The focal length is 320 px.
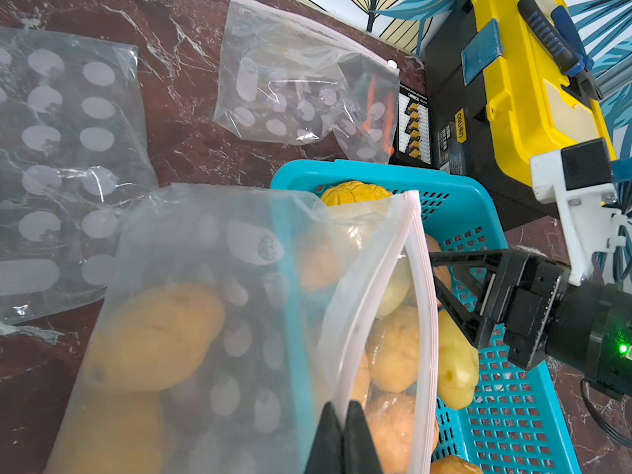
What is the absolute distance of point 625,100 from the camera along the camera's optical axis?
25.05 inches

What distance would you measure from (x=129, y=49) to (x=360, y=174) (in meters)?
0.281

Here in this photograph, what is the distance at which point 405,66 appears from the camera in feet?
1.825

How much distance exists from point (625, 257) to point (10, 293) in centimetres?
91.7

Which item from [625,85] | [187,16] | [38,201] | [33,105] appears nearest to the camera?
[38,201]

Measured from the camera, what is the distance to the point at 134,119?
13.13 inches

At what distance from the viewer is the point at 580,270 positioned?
204mm

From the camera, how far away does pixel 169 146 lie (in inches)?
13.52

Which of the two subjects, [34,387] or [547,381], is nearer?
[34,387]

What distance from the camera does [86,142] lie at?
31.1 cm

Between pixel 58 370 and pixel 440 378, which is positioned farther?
pixel 440 378

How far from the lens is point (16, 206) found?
278 millimetres

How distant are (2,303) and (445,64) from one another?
583 mm

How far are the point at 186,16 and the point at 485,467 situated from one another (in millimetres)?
597

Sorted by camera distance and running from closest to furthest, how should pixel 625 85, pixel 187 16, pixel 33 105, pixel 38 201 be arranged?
pixel 38 201 → pixel 33 105 → pixel 187 16 → pixel 625 85

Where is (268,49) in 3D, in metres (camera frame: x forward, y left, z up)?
(0.430, 0.061, 0.232)

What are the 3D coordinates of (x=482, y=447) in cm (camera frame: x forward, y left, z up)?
(34.4, -18.2, -21.4)

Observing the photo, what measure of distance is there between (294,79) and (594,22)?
58.8cm

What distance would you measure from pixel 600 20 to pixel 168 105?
2.478 feet

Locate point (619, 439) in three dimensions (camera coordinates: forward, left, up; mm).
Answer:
(464, -465, -289)

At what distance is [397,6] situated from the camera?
53.9cm

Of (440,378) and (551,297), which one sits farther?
(440,378)

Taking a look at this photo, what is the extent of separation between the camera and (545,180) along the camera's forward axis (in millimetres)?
219
